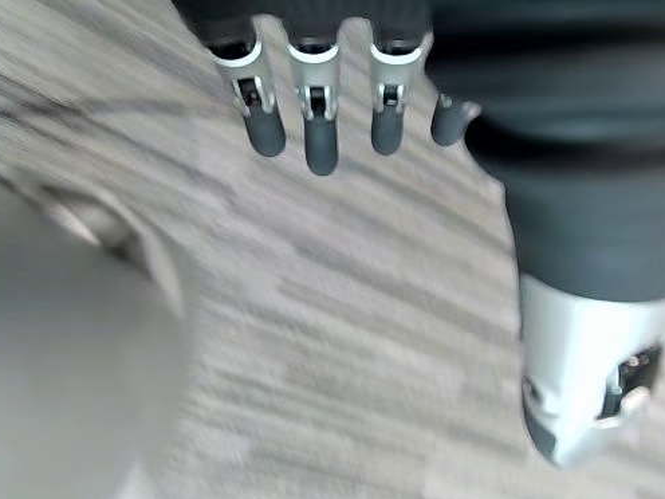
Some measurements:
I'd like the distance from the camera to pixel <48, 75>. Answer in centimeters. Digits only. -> 51.1
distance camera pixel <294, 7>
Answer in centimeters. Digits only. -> 7.2
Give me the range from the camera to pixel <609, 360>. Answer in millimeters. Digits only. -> 101
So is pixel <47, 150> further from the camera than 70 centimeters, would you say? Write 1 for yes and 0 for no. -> 0
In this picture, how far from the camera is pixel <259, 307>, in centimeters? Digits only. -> 59.7
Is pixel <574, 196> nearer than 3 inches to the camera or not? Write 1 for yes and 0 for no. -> 1
